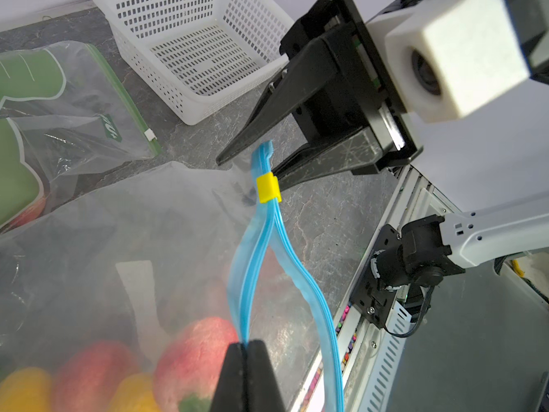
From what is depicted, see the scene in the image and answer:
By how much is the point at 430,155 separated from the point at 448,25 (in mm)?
729

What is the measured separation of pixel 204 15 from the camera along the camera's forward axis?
613 mm

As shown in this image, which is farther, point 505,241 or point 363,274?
point 363,274

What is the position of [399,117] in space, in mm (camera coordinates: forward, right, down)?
(167, 69, -47)

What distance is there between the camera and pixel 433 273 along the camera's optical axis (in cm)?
44.1

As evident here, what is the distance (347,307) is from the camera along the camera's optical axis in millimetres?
495

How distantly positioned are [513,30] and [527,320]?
0.827 metres

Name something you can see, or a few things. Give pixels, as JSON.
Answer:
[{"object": "clear zip-top bag", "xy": [98, 236]}]

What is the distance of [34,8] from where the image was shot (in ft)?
1.476

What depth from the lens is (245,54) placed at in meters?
0.645

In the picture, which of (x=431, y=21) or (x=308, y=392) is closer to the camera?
(x=431, y=21)

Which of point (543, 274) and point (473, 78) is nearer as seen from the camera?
point (473, 78)

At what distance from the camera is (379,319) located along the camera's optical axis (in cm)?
50.1

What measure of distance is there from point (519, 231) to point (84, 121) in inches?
21.48

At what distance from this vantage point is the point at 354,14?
15.3cm

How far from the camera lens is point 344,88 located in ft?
0.508

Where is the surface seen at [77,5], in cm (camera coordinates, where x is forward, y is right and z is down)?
(49.4, -39.2, -37.2)

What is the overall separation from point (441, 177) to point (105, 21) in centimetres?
82.6
